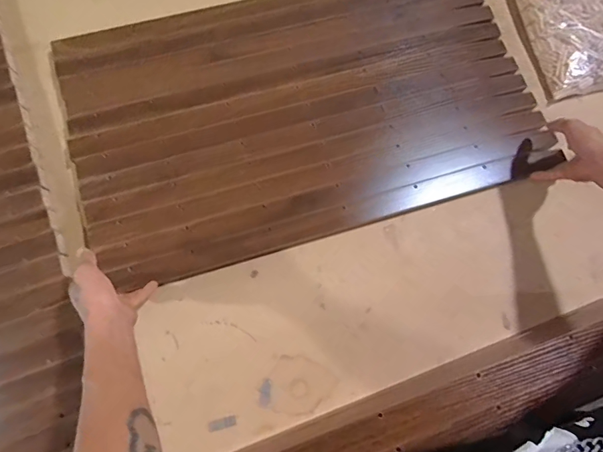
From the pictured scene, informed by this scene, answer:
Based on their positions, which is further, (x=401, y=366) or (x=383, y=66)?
(x=383, y=66)

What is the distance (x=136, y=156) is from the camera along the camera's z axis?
25.81 inches

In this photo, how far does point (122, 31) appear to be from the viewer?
0.711 m

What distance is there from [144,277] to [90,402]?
25.1 centimetres

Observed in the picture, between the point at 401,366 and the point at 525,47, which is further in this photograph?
the point at 525,47

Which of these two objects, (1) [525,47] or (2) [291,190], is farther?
(1) [525,47]

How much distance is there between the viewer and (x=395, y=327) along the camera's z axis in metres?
0.619

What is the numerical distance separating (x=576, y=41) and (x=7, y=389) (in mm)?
1125

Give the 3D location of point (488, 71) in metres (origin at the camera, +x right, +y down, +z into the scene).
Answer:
(0.356, -0.293, 0.726)

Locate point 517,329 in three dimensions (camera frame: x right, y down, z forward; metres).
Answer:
(0.352, 0.169, 0.623)

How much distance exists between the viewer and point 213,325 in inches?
24.16

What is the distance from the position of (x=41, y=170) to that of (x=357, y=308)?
57.4cm

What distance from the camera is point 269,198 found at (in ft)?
2.089

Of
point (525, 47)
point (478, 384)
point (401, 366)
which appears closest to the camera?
point (478, 384)

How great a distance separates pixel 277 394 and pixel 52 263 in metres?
0.402

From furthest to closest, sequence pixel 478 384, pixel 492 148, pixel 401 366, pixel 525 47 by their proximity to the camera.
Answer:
pixel 525 47 → pixel 492 148 → pixel 401 366 → pixel 478 384

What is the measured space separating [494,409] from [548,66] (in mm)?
656

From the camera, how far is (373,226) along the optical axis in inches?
25.84

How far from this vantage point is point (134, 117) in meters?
0.681

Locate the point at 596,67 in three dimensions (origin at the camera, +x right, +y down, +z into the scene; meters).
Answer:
(0.566, -0.303, 0.729)

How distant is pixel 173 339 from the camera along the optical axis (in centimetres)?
60.5

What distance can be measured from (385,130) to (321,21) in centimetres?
24.0

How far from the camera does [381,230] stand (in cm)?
65.6
